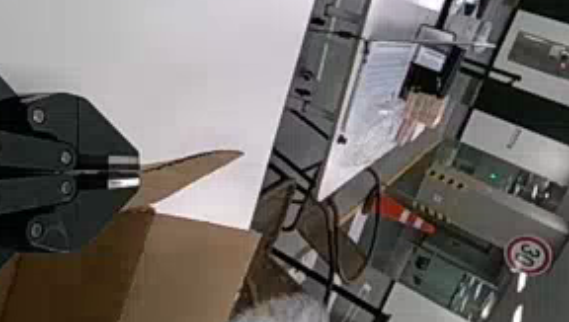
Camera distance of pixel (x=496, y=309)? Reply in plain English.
Looking through the camera, pixel (x=496, y=309) is about 952.1 cm away.
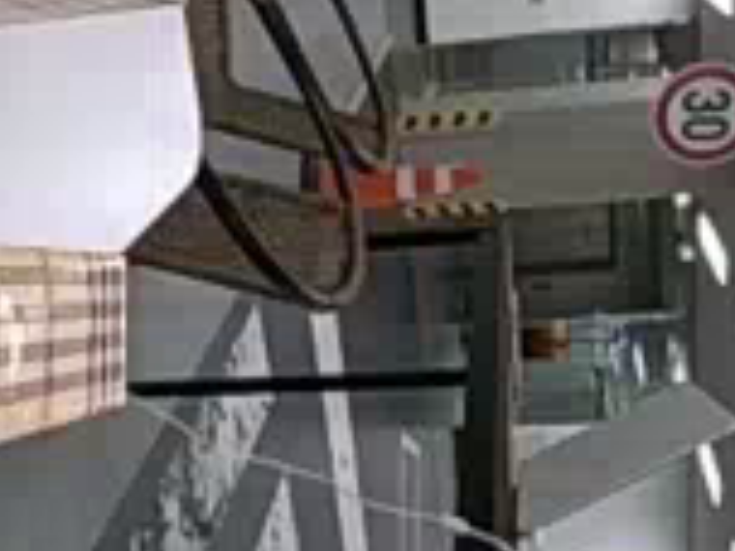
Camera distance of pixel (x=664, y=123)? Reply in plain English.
Looking through the camera, pixel (x=664, y=123) is about 481.0 cm away.
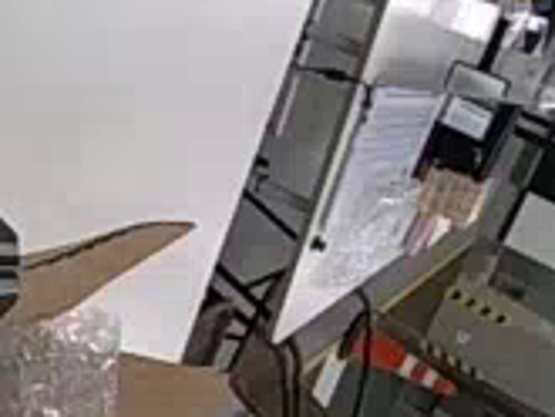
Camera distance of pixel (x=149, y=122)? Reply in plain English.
Looking through the camera, pixel (x=149, y=122) is about 45.5 cm away.
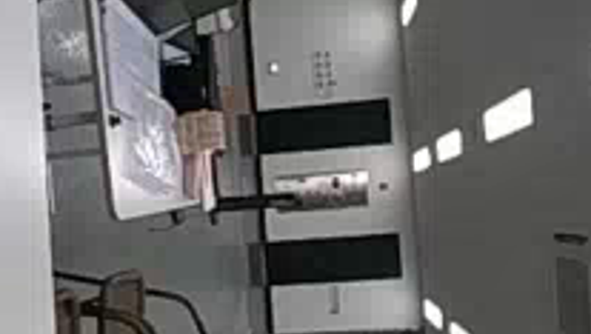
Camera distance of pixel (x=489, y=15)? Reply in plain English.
Looking through the camera, pixel (x=489, y=15) is about 580.7 cm away.
